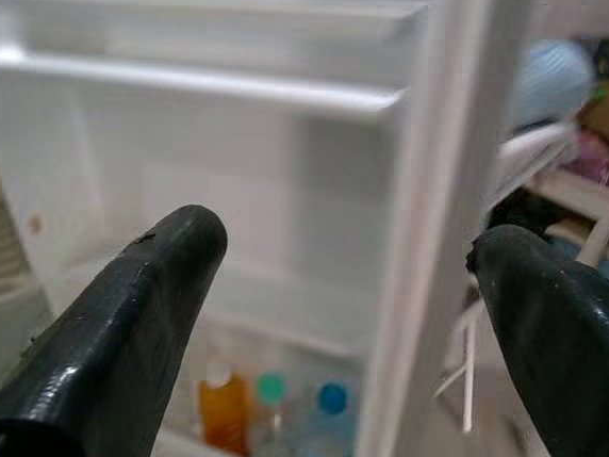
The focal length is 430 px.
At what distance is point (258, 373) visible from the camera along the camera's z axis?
0.482 m

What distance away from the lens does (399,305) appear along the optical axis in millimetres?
300

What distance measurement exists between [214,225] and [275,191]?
27.2cm

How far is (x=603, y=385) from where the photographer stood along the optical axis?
0.062 m

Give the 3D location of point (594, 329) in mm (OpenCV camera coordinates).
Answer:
(43, 15, 64)

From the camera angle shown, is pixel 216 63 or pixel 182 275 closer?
pixel 182 275

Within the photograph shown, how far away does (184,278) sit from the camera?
85 millimetres

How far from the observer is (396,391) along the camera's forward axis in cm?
32.6

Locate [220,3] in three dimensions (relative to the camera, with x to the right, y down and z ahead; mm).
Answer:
(-49, -132, 250)

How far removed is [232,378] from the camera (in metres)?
0.494

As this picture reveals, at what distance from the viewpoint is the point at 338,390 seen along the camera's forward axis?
1.408 ft

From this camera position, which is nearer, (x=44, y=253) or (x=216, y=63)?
(x=216, y=63)

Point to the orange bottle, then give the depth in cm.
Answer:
(225,413), 49.7 cm

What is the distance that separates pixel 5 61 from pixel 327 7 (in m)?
0.251

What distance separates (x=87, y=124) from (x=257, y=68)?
21.1 cm

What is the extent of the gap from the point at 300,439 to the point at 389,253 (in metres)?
0.294

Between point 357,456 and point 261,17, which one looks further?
point 357,456

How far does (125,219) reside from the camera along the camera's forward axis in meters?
0.455
